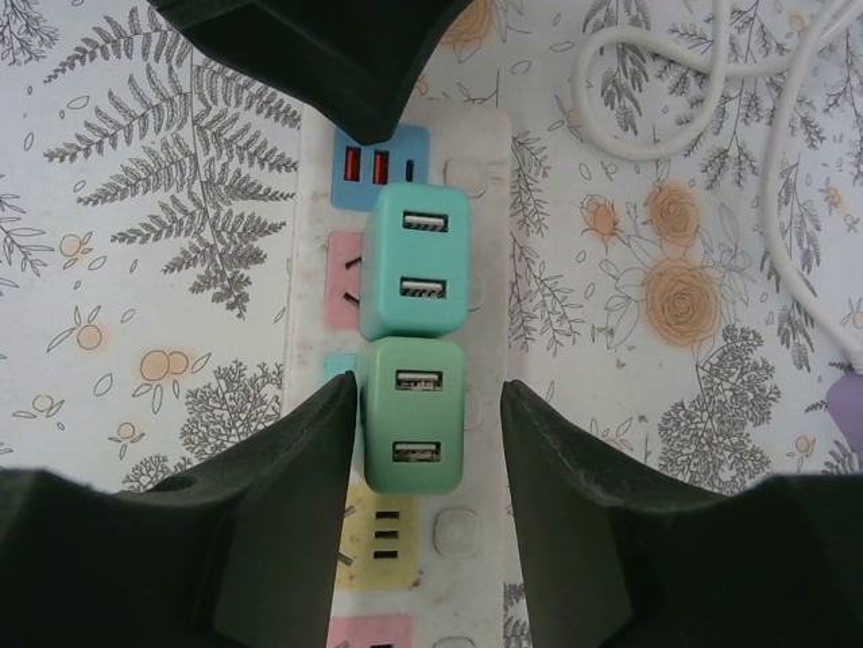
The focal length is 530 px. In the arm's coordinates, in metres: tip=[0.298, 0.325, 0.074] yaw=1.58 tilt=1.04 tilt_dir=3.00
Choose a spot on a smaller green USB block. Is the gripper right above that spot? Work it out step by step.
Smaller green USB block: pixel (409, 377)
Spot straight below the gripper: (428, 390)
Gap right in the picture ≈ -0.007 m
Gap up in the picture ≈ 0.003 m
Picture right, in the arm's axes = (cos(yaw), sin(yaw)) = (cos(1.58), sin(1.58)) = (-0.009, 1.000)
Picture up, in the arm's axes = (-sin(yaw), cos(yaw)) = (-1.000, -0.009)
Move = gap right × picture right + gap up × picture up = -0.007 × (-0.009, 1.000) + 0.003 × (-1.000, -0.009) = (-0.003, -0.007) m
Target = tip + move = (0.298, 0.325) + (-0.003, -0.007) = (0.295, 0.318) m
Length of the move = √((-0.003)² + (-0.007)²) = 0.008 m
Lined up (within 0.02 m)? 0.008 < 0.02, so yes
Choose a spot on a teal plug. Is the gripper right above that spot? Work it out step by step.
Teal plug: pixel (414, 293)
Spot straight below the gripper: (428, 390)
Gap right in the picture ≈ -0.007 m
Gap up in the picture ≈ 0.025 m
Picture right, in the arm's axes = (cos(yaw), sin(yaw)) = (cos(1.58), sin(1.58)) = (-0.009, 1.000)
Picture up, in the arm's axes = (-sin(yaw), cos(yaw)) = (-1.000, -0.009)
Move = gap right × picture right + gap up × picture up = -0.007 × (-0.009, 1.000) + 0.025 × (-1.000, -0.009) = (-0.025, -0.007) m
Target = tip + move = (0.298, 0.325) + (-0.025, -0.007) = (0.273, 0.318) m
Length of the move = √((-0.025)² + (-0.007)²) = 0.026 m
Lined up (within 0.02 m)? 0.026 ≥ 0.02, so no
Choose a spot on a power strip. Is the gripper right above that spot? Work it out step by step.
Power strip: pixel (436, 597)
Spot straight below the gripper: (428, 390)
Gap right in the picture ≈ 0.011 m
Gap up in the picture ≈ -0.067 m
Picture right, in the arm's axes = (cos(yaw), sin(yaw)) = (cos(1.58), sin(1.58)) = (-0.009, 1.000)
Picture up, in the arm's axes = (-sin(yaw), cos(yaw)) = (-1.000, -0.009)
Move = gap right × picture right + gap up × picture up = 0.011 × (-0.009, 1.000) + (-0.067) × (-1.000, -0.009) = (0.067, 0.012) m
Target = tip + move = (0.298, 0.325) + (0.067, 0.012) = (0.365, 0.337) m
Length of the move = √(0.067² + 0.012²) = 0.068 m
Lined up (within 0.02 m)? 0.068 ≥ 0.02, so no
